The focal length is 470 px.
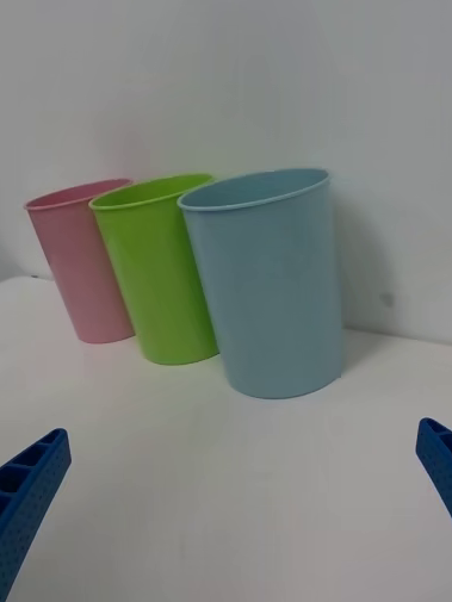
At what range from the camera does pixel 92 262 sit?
68.0cm

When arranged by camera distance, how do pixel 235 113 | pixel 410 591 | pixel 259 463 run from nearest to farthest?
1. pixel 410 591
2. pixel 259 463
3. pixel 235 113

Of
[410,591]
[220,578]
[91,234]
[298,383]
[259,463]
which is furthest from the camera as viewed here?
[91,234]

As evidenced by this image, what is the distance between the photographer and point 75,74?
2.447ft

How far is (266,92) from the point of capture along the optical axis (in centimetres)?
56.1

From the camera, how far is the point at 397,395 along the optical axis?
482 millimetres

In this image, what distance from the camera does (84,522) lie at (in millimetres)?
411

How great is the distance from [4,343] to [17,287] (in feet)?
1.054

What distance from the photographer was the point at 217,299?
49.4cm

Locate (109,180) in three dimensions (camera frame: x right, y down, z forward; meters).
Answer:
(-0.191, -0.197, 0.774)

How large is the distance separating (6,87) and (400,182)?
2.445ft

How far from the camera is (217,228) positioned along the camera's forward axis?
443mm

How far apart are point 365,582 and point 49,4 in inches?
32.97

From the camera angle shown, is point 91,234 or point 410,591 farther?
point 91,234

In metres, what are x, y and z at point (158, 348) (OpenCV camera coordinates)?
(-0.090, 0.063, 0.629)

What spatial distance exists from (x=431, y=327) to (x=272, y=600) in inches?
14.46

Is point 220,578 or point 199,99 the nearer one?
point 220,578

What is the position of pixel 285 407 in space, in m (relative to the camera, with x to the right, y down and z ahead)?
(0.064, 0.114, 0.501)

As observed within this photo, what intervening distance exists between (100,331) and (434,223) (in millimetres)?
496

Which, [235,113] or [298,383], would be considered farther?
[235,113]

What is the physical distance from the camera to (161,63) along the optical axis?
2.092ft

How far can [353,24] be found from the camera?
1.536 ft

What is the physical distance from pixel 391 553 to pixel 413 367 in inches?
9.35
